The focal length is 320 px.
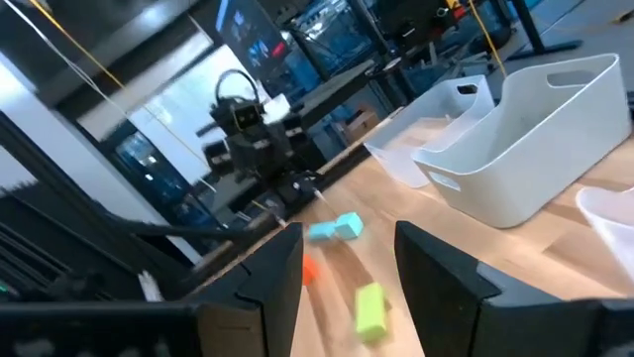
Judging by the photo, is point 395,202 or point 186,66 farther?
point 186,66

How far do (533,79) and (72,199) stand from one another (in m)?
0.86

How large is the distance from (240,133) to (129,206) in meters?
3.05

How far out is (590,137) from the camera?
0.32 metres

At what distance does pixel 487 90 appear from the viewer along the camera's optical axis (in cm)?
51.7

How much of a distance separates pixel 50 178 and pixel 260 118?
1.509 feet

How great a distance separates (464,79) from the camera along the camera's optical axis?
1.865 feet

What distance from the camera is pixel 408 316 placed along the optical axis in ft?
1.06

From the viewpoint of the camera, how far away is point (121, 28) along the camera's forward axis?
2955mm

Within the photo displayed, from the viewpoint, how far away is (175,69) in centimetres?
312.3

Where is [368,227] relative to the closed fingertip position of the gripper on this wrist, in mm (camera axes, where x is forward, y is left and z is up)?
(409, -61, -59)

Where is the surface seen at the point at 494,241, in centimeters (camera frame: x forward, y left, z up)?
(33.7, -18.0, -6.6)

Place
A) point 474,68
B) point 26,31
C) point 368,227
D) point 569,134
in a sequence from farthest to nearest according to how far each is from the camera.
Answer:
point 474,68 → point 26,31 → point 368,227 → point 569,134

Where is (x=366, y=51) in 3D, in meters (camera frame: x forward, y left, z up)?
(3.631, -0.479, 1.449)

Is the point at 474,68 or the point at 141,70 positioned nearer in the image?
the point at 141,70

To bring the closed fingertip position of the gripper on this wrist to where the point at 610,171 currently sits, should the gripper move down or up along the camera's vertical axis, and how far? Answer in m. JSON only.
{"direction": "up", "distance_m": 0.026}

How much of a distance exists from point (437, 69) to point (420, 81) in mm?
236

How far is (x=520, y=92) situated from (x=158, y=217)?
11.151 ft

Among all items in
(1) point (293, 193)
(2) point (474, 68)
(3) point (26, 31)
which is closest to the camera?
(1) point (293, 193)

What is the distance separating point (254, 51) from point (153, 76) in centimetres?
222.4

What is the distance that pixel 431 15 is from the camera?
8.009ft

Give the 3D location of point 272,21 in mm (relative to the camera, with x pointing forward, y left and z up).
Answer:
(1153, 183, 568)

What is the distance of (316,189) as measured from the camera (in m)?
0.78

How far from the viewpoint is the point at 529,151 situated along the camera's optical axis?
303 mm

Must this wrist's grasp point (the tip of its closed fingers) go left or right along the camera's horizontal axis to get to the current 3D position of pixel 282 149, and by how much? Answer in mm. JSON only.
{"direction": "left", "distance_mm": 84}

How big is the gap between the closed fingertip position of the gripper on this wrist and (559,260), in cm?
25.8

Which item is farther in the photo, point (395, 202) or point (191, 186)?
point (191, 186)
